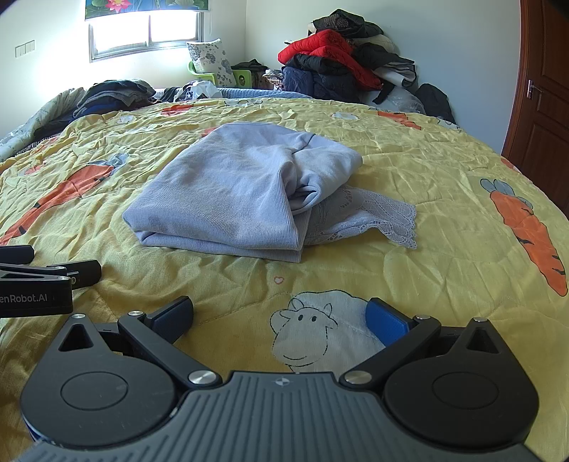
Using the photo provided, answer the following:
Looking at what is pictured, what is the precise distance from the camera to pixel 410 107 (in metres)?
1.294

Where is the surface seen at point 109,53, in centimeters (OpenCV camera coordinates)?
(-136.1, -146.6, 138.4)

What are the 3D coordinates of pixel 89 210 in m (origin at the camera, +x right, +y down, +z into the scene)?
(-0.195, -0.028, 0.219)

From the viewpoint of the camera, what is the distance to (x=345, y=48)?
1.233m

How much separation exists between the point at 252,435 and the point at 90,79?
2365 millimetres

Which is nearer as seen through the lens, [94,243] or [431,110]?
[94,243]

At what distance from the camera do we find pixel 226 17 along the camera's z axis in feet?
6.383

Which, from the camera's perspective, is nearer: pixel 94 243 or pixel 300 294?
pixel 300 294

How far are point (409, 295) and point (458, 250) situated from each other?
0.250ft

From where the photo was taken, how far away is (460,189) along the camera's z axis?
0.870 ft

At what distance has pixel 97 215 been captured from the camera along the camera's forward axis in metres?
0.214

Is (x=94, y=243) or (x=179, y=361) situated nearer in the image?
(x=179, y=361)

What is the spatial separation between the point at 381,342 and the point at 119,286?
160mm

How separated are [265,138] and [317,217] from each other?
17.1cm

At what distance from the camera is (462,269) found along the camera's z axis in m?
0.162

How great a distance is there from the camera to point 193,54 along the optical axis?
1.691 m

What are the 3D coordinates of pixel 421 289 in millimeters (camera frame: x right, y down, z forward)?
(89, 33, 149)

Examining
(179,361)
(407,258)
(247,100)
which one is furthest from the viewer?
(247,100)

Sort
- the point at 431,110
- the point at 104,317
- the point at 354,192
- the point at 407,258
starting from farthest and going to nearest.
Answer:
the point at 431,110 > the point at 354,192 > the point at 407,258 > the point at 104,317

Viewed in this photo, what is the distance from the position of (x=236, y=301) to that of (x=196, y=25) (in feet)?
9.004

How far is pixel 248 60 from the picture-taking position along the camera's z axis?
2346 mm

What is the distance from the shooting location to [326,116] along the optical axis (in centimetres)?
51.8

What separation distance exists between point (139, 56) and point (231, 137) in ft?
7.213
